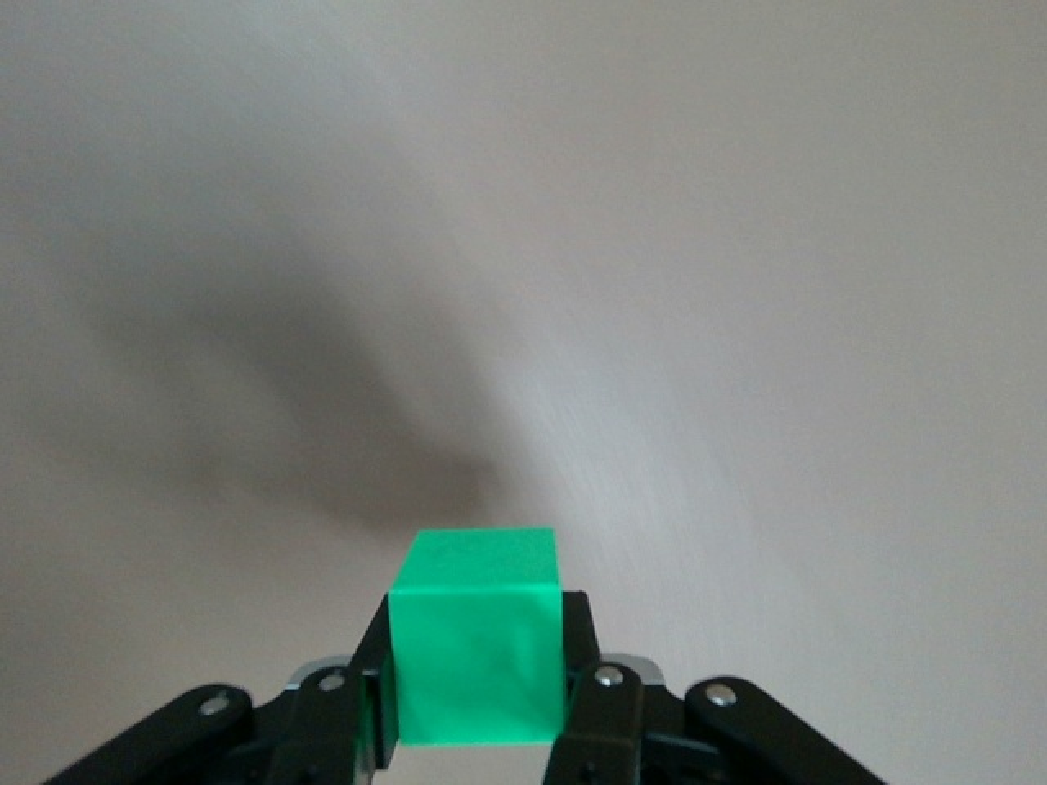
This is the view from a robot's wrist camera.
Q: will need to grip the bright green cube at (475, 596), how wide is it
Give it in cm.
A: 3.3 cm
